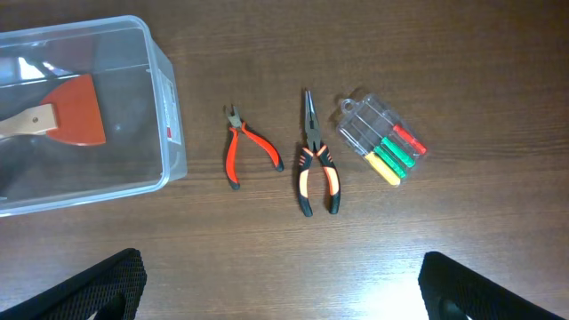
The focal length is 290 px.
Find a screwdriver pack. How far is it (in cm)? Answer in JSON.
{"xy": [374, 132], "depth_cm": 39.3}
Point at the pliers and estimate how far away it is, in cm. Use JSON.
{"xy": [237, 124], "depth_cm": 38.9}
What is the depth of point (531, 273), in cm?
39.3
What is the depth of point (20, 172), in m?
0.394
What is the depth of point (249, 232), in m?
0.393
